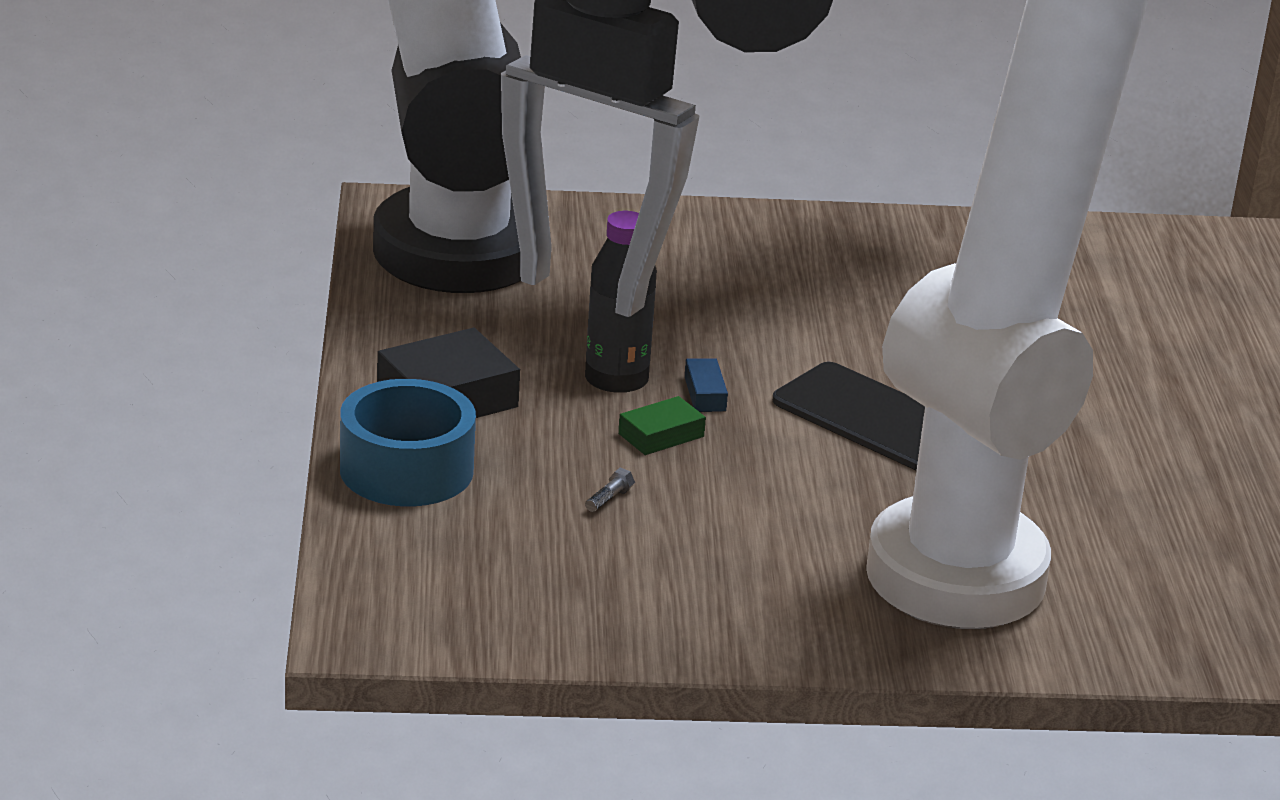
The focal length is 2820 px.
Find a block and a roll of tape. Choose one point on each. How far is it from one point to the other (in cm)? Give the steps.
Block: at (661, 425), depth ~ 207.1 cm
Roll of tape: at (407, 442), depth ~ 197.2 cm
Offset across the image ~ 17.9 cm
Depth offset = 207.1 - 197.2 = 9.9 cm
Distance = sqrt(offset across the image**2 + depth offset**2) = sqrt(17.9**2 + 9.9**2) = 20.5 cm
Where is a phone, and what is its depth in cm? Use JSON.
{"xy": [857, 410], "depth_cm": 212.7}
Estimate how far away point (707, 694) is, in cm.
183.3
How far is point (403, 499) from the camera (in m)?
1.986
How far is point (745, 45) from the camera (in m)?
2.068
